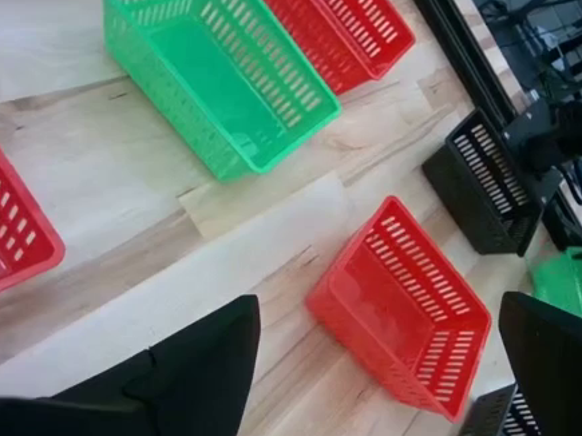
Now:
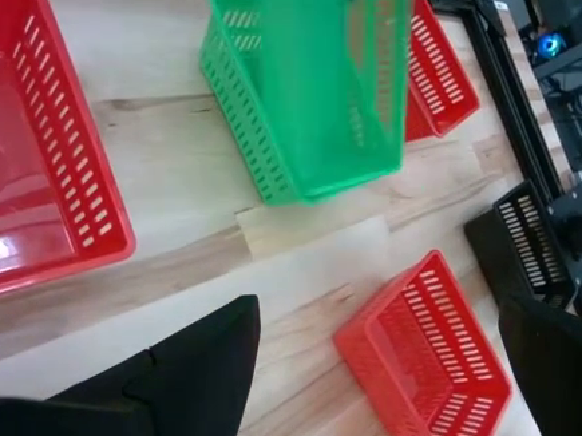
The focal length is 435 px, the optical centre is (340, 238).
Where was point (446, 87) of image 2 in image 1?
[378, 27]
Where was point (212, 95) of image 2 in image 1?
[126, 77]
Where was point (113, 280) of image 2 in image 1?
[58, 289]
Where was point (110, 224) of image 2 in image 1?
[34, 232]
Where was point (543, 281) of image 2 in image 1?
[510, 207]
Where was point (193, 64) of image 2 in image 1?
[97, 48]
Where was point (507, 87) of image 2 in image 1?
[444, 17]
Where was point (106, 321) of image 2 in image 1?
[60, 332]
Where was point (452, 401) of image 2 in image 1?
[436, 340]
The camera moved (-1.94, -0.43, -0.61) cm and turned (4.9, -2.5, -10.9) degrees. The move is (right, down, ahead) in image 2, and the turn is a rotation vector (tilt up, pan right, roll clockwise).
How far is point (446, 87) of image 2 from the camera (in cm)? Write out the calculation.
Same point in image 1: (378, 27)
Lens distortion: small
Without the rotation = (378, 27) rotated by (-4.9, 2.5, 10.9) degrees = (430, 82)
Parallax in x = 430 - 446 = -16 px
Pixels from centre = 430 - 340 = 90 px
Depth = (focal length * move right - pixels from centre * move ahead) / parallax = (435 * (-1.94) - 90 * (-0.61)) / (-16) = (-843.9 - (-54.9)) / (-16) = -789 / (-16) = 49.3 cm
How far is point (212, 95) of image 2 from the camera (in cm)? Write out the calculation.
Same point in image 1: (126, 77)
Lens distortion: small
Without the rotation = (126, 77) rotated by (-4.9, 2.5, 10.9) degrees = (184, 87)
Parallax in x = 184 - 212 = -28 px
Pixels from centre = 184 - 340 = -156 px
Depth = (focal length * move right - pixels from centre * move ahead) / parallax = (435 * (-1.94) - (-156) * (-0.61)) / (-28) = (-843.9 - 95.16) / (-28) = -939.06 / (-28) = 33.5 cm
